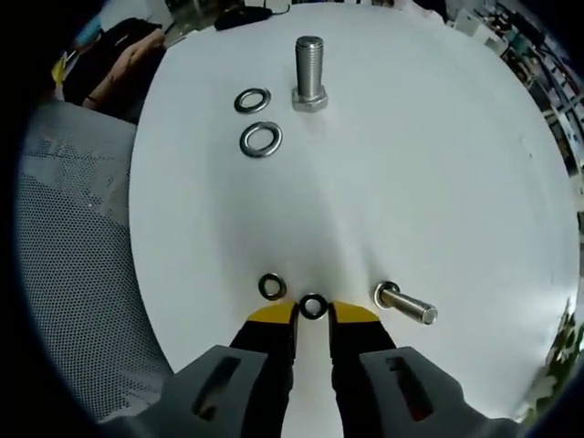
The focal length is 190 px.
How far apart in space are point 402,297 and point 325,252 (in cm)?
6.1

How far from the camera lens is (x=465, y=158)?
14.3cm

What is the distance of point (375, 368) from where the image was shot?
5.0cm

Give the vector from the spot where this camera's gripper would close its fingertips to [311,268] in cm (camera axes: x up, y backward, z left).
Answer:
(2.1, -0.2, 0.7)

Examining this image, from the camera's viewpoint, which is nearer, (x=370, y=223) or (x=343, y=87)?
(x=370, y=223)

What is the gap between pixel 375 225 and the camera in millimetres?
134

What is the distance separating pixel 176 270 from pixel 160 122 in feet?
0.572

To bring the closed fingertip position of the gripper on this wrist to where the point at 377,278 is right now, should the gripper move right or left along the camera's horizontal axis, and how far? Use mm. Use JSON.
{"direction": "right", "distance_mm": 41}

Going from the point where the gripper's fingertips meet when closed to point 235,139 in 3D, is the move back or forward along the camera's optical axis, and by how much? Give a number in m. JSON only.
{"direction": "forward", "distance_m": 0.022}

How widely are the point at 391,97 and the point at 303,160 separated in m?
0.121

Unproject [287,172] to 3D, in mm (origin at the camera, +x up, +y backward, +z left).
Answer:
(34, -142, 13)

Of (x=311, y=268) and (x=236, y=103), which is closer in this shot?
(x=311, y=268)

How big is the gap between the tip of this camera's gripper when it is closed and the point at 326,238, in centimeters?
4.2

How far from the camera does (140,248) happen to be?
5.28 inches

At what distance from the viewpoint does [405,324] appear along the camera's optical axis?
0.391 ft

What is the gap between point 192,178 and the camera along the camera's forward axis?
14.4 cm

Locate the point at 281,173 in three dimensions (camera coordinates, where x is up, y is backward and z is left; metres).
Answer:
(0.034, -0.142, 0.018)

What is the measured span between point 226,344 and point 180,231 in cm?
10.0

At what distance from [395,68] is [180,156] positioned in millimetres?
266

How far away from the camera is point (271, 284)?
0.128 m

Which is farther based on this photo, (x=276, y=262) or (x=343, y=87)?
(x=343, y=87)

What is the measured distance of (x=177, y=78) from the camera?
178mm

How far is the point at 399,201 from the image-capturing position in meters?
0.136

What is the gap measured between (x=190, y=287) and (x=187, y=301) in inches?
0.51

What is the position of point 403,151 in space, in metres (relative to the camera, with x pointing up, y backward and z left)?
(0.058, -0.144, -0.085)
